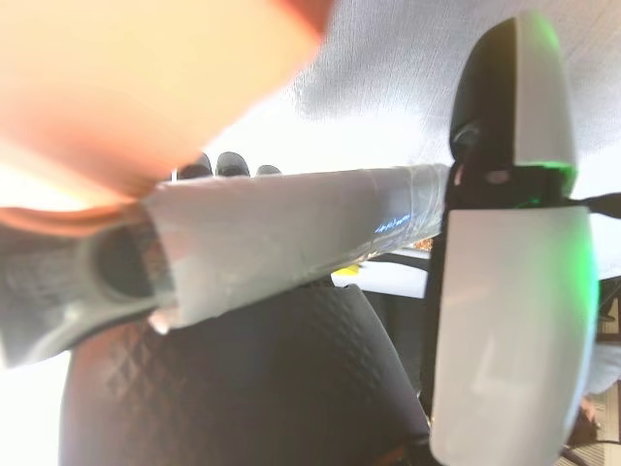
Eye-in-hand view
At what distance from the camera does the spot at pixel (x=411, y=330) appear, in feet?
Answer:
Around 4.0 ft.
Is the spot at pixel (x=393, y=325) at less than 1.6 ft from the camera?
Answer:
No.
